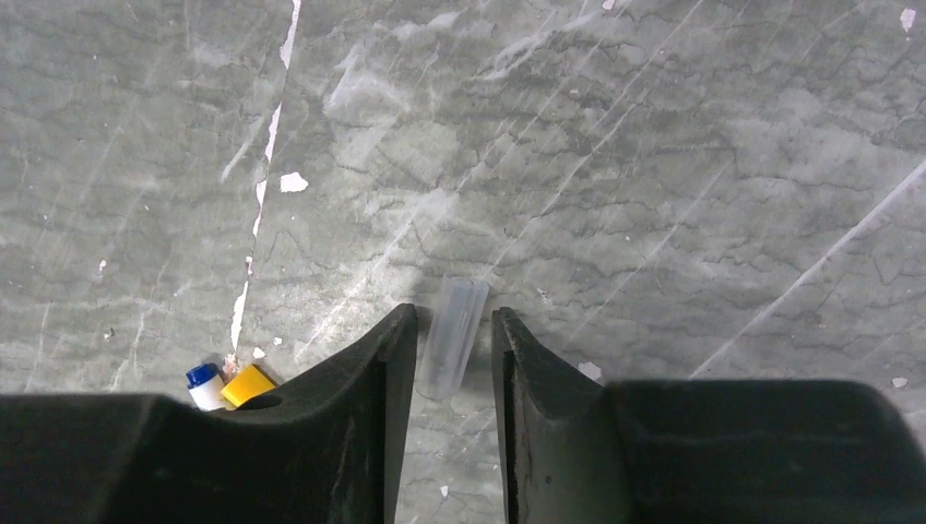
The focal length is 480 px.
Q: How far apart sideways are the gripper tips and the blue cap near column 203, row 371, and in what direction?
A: Something like 3 in to the left.
